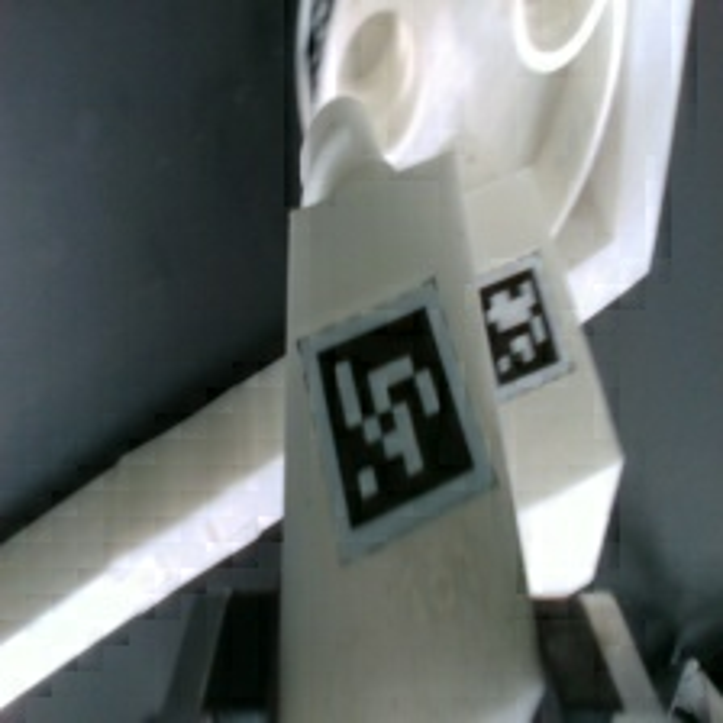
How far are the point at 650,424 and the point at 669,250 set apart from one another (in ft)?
0.266

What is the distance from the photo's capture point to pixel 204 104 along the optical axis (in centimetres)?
16.7

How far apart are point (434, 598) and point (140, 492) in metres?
0.166

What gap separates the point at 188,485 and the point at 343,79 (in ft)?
0.349

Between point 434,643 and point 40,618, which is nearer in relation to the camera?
point 434,643

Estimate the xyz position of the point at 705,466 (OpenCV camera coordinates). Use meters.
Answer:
(0.232, 0.043, 0.350)

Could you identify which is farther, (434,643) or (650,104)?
(650,104)

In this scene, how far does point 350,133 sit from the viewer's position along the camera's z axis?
0.362 feet

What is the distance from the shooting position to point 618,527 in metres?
0.351

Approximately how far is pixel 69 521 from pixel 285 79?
0.135 metres

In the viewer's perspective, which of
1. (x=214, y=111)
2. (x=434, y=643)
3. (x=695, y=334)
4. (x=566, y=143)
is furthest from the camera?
(x=695, y=334)

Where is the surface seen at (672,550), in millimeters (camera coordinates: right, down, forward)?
(232, 83, 387)

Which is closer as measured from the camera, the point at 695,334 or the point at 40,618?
the point at 40,618

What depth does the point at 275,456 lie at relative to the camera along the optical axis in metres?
0.196

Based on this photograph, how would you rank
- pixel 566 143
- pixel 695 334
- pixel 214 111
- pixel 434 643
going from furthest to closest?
1. pixel 695 334
2. pixel 566 143
3. pixel 214 111
4. pixel 434 643

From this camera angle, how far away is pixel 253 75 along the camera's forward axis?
0.547 ft

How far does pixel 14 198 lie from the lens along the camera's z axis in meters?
0.162

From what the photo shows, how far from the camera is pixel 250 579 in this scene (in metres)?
0.265

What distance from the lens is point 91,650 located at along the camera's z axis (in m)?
0.253

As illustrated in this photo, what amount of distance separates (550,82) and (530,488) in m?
0.094

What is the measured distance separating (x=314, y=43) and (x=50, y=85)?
3.11 inches

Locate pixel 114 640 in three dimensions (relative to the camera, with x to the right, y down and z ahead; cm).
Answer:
(-12.6, 8.0, 25.5)

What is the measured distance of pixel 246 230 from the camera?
188 mm
